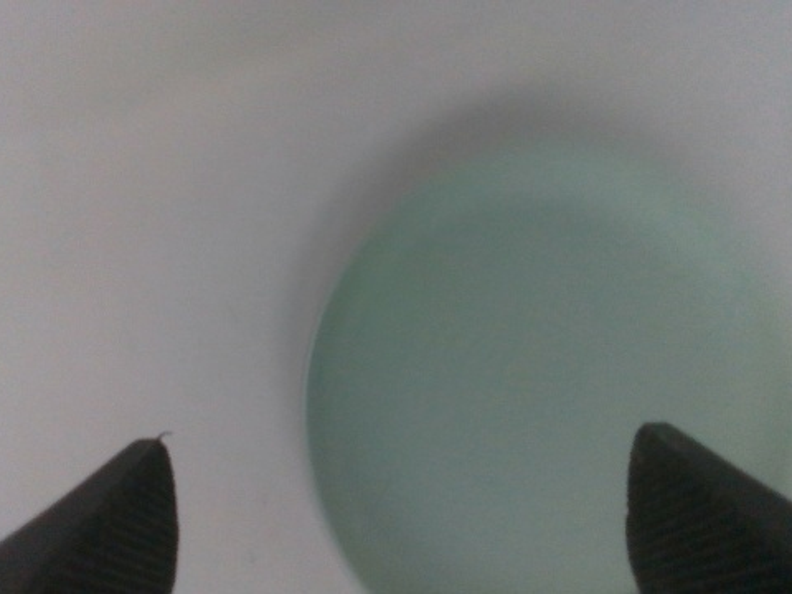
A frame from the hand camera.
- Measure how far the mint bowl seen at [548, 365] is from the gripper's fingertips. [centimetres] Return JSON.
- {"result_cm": 17.8}
